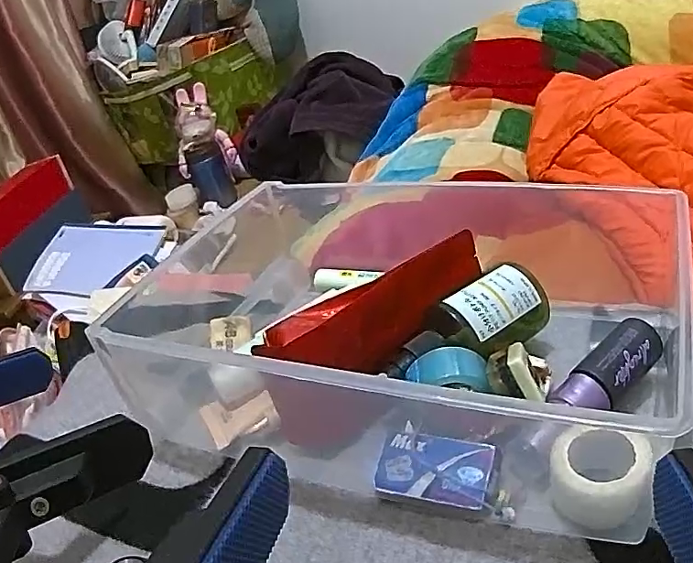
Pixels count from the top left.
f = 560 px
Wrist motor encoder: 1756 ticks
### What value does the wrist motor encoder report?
1756 ticks

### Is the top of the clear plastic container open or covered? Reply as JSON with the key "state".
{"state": "open"}

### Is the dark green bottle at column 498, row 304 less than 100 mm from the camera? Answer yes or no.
No

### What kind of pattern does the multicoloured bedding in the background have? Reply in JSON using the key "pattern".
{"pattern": "colourful patches"}

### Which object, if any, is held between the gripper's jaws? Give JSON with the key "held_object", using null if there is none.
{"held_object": null}

